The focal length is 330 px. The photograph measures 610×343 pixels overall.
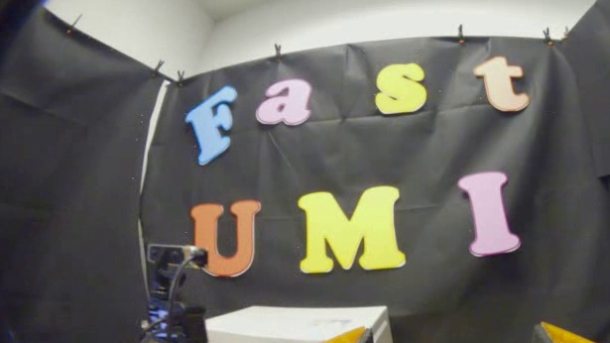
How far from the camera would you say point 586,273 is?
69.4cm

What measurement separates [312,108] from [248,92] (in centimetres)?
34.5

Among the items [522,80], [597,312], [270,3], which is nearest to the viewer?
[597,312]

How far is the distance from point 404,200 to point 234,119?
0.824 meters

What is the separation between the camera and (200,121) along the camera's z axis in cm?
142.7

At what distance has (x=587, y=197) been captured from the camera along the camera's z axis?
77.1 centimetres

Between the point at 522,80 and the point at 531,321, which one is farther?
the point at 522,80

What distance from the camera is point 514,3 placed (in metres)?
1.279

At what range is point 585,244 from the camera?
0.726m

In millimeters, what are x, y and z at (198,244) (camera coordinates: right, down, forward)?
(-459, 307, 1242)

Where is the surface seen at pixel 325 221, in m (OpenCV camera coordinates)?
(0.070, 0.197, 1.114)

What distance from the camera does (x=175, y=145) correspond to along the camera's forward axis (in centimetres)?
143.2

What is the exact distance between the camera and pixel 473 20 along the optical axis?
4.131 ft

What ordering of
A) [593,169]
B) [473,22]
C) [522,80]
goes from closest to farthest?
[593,169] → [522,80] → [473,22]

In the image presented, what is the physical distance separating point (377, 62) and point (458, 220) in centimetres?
78.9

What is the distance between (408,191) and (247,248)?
0.643m

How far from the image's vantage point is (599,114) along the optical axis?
75.9cm

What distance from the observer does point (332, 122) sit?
1.220 m

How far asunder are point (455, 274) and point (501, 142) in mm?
557

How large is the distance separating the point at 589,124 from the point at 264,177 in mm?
1282

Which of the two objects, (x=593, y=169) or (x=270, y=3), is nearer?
(x=593, y=169)

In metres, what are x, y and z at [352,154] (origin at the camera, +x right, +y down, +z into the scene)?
(0.172, -0.071, 1.158)

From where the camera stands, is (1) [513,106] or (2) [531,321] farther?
(1) [513,106]
